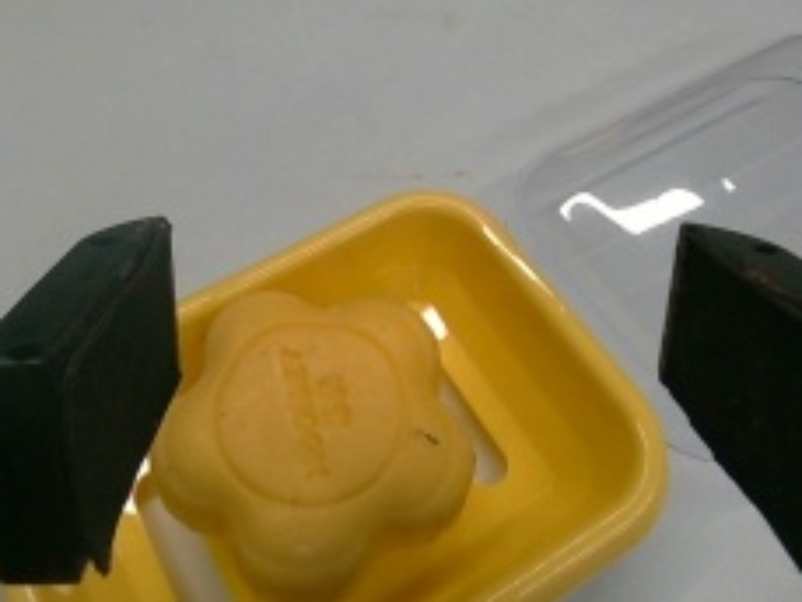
[request] What does the flower-shaped soap seen at (313, 460) measure across? Reply in plain English.
[reply] The flower-shaped soap seen at (313, 460) measures 6.0 cm across.
[request] Now find how far the yellow soap dish seen at (562, 509) is from the flower-shaped soap seen at (313, 460). Reply in plain English.
[reply] The direct distance between the flower-shaped soap seen at (313, 460) and the yellow soap dish seen at (562, 509) works out to 6.1 cm.
[request] Of the flower-shaped soap seen at (313, 460) and the yellow soap dish seen at (562, 509), which one is farther from the camera? Reply in plain English.
[reply] Checking the yellow soap dish seen at (562, 509) against the flower-shaped soap seen at (313, 460), the farther from the camera turns out to be the yellow soap dish.
